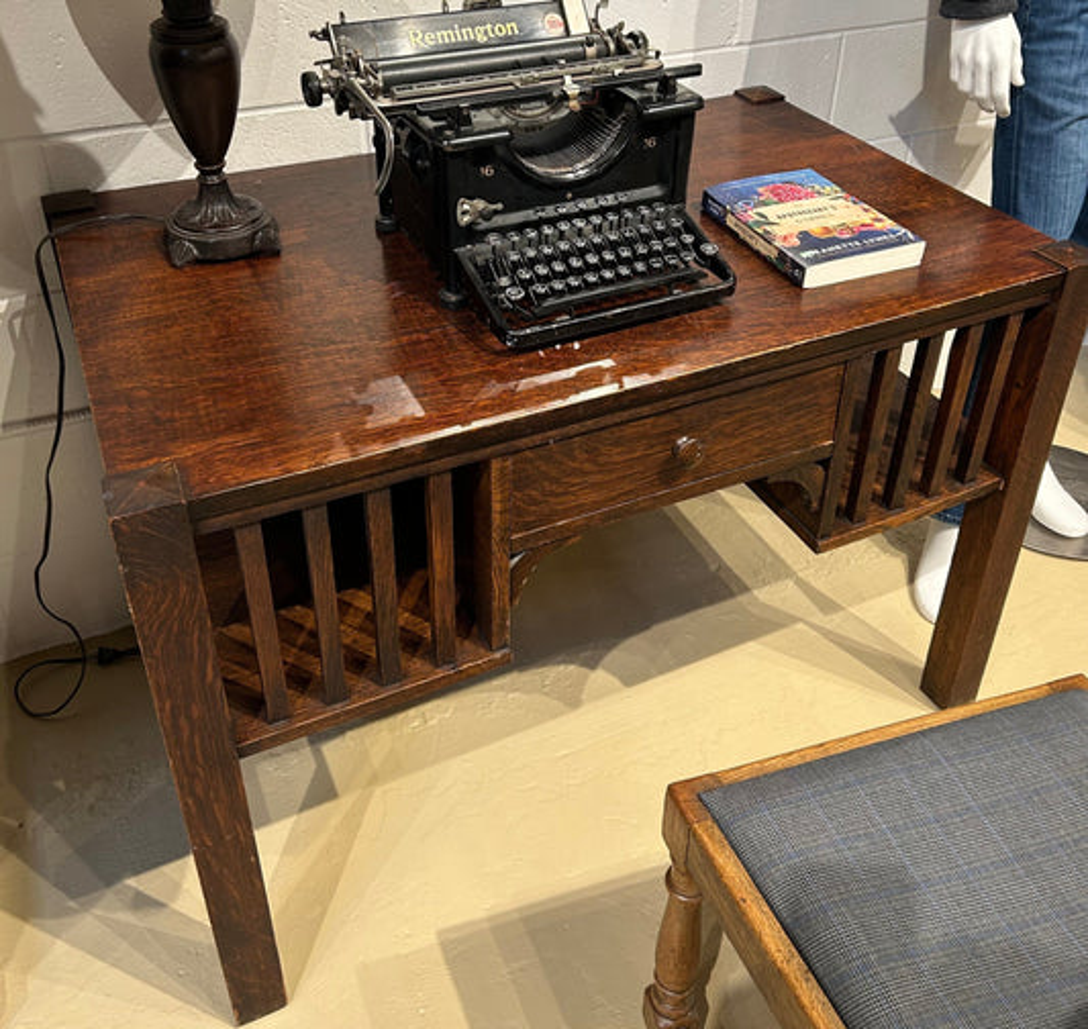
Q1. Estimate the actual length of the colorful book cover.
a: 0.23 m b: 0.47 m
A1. a: 0.23 m

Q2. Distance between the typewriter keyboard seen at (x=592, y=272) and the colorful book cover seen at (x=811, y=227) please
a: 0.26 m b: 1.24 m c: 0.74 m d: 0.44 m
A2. a: 0.26 m

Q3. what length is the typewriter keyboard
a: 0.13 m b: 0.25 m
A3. b: 0.25 m

